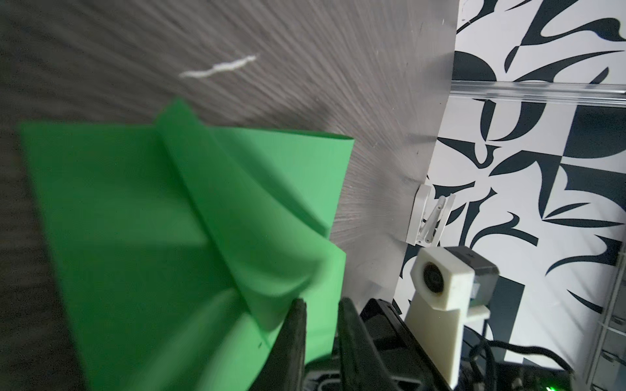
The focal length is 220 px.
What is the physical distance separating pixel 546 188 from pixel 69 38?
0.827m

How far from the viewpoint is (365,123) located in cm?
15.0

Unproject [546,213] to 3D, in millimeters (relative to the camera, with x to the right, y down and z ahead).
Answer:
(585, 65, 563)

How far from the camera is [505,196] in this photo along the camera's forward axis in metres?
0.605

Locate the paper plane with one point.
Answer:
(135,220)

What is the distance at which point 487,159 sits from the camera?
0.634m

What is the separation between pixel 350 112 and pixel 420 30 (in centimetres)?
15.4

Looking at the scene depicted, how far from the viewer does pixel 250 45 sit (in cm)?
6.3

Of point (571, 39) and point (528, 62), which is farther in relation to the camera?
point (528, 62)

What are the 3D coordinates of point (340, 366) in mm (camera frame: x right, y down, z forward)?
(8, 64, 83)

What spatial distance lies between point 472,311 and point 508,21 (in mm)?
563

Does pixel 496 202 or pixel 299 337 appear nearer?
pixel 299 337

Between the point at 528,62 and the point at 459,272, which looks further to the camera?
the point at 528,62

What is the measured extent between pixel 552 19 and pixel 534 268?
53.2cm

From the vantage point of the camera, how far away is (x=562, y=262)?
0.541m

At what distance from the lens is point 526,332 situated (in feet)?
1.829

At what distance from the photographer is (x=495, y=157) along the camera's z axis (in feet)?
2.051

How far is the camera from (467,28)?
0.482 metres
